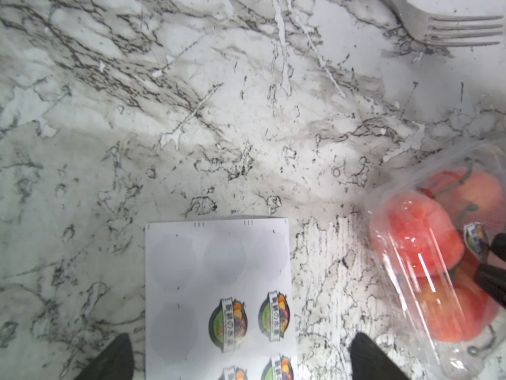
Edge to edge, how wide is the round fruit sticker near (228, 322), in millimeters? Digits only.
19
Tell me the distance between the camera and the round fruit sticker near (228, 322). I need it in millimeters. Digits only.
129
